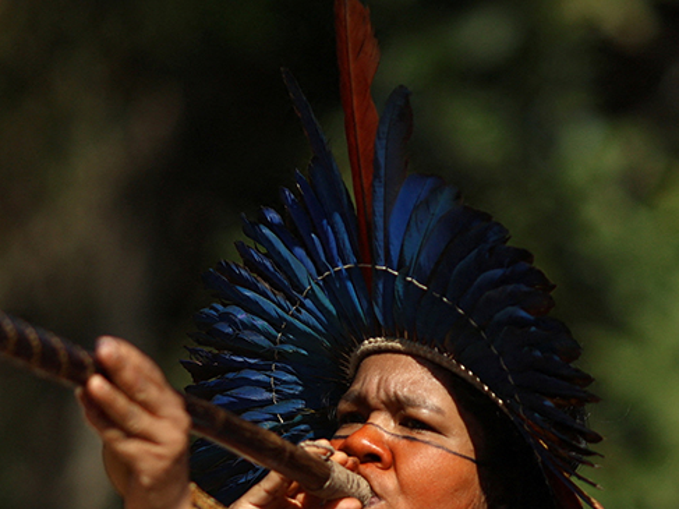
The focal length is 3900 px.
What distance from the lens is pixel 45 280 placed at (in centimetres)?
1855

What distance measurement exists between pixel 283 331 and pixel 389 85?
10303mm

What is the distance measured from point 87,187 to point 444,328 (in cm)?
1295

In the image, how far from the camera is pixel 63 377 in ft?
12.3

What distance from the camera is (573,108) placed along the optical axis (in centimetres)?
1660

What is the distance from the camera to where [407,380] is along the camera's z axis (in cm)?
508

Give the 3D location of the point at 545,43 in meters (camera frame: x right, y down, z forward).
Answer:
(0.87, -0.88, 16.37)

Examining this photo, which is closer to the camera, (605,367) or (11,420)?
(605,367)

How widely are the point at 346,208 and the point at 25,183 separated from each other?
1215cm

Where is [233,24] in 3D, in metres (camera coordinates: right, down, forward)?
(-0.45, -0.97, 16.52)

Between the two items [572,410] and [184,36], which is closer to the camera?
[572,410]

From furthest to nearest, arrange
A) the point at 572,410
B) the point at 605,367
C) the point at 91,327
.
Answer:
1. the point at 91,327
2. the point at 605,367
3. the point at 572,410

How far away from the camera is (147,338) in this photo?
18.7 meters

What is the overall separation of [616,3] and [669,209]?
1356 mm

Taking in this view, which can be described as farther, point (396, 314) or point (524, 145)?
point (524, 145)

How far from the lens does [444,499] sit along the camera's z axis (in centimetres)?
491

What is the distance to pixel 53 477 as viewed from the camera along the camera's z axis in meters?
19.9

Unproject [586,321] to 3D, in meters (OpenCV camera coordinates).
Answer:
(1.02, 0.28, 16.06)

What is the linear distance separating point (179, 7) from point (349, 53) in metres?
11.1

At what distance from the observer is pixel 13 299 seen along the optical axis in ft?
59.6

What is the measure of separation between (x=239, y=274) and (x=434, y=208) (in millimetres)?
532

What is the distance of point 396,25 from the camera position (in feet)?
54.0

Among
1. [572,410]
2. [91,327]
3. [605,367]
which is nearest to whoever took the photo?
[572,410]
